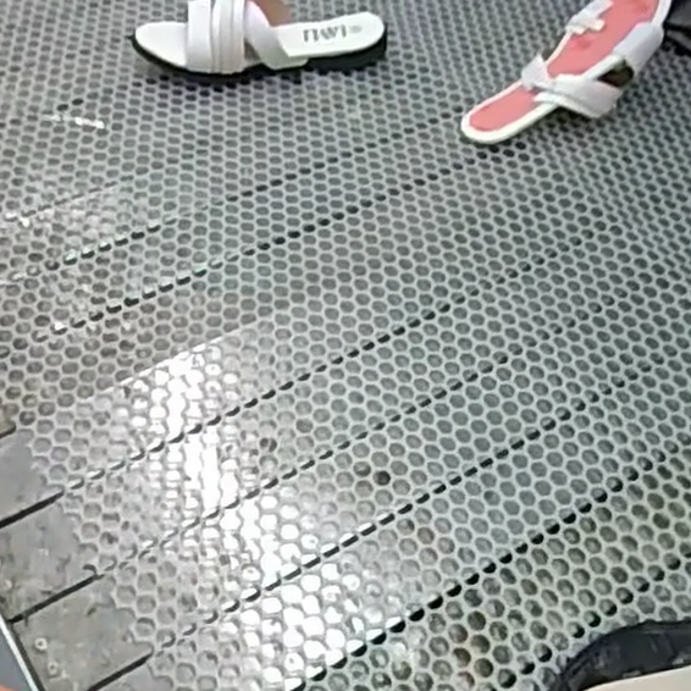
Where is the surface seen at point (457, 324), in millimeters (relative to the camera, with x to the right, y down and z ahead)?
(89, -16, 727)

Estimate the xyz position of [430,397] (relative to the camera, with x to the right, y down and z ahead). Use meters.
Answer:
(0.064, 0.040, 0.683)

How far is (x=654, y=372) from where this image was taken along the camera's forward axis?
0.721m

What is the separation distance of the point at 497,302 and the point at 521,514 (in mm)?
192

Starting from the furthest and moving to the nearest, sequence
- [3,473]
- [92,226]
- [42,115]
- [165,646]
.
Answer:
1. [42,115]
2. [92,226]
3. [3,473]
4. [165,646]

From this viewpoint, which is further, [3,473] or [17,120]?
[17,120]

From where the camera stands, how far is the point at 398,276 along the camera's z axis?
75.8cm

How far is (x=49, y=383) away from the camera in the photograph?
25.61 inches

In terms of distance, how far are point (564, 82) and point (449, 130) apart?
11.2cm

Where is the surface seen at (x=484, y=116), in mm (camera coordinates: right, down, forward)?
(130, -215, 875)

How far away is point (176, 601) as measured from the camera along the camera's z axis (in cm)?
56.2

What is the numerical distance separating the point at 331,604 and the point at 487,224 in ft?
1.273

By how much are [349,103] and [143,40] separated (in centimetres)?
21.0

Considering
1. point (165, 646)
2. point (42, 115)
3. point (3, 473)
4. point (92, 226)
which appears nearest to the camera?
point (165, 646)

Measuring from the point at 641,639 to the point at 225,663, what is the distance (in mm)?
267

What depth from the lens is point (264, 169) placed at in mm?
824

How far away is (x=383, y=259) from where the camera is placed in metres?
0.770

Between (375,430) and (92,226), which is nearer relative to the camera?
(375,430)

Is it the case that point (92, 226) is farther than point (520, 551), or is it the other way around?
point (92, 226)

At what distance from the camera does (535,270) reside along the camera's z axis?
2.551 ft

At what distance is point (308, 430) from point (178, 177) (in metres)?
0.290

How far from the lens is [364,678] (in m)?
0.545

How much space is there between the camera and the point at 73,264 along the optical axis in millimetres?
730
